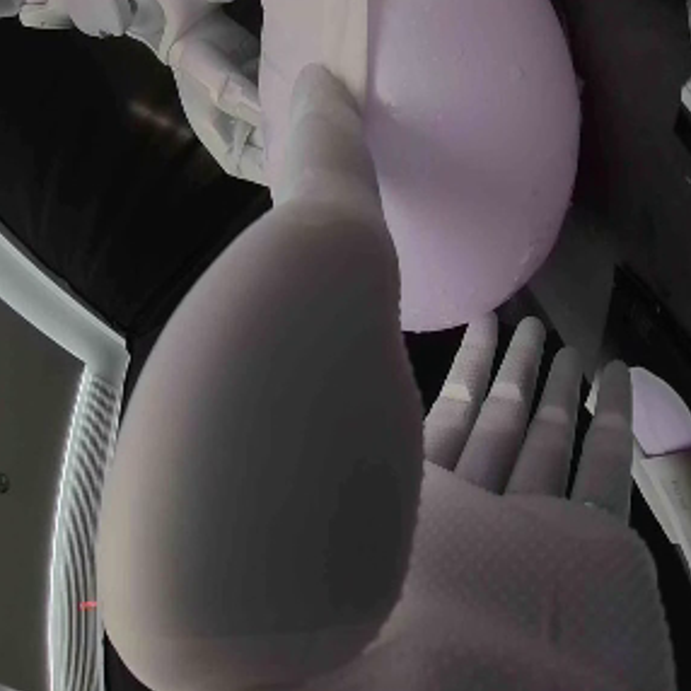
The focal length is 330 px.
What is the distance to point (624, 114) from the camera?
94 millimetres

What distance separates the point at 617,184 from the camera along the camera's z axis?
11.9 centimetres

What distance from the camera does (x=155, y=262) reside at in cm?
123.6

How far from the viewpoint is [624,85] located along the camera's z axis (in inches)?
3.41

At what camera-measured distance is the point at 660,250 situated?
10.6 centimetres

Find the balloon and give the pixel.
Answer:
[482,112]

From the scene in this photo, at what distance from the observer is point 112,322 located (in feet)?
4.59

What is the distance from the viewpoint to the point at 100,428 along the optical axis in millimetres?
1298

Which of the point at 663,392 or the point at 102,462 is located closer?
the point at 663,392

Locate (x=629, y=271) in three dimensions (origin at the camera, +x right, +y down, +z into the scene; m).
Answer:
(0.152, -0.028, 0.133)

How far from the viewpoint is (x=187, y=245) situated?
122.1cm

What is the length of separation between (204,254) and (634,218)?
1.37 metres

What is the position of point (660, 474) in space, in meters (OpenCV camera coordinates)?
(0.190, 0.071, 0.138)

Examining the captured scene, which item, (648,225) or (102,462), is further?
(102,462)

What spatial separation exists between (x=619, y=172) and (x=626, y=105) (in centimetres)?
3.1

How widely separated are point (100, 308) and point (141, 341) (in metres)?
0.24

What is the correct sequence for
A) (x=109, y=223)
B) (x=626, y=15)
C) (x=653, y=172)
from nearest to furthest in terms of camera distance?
(x=626, y=15) → (x=653, y=172) → (x=109, y=223)
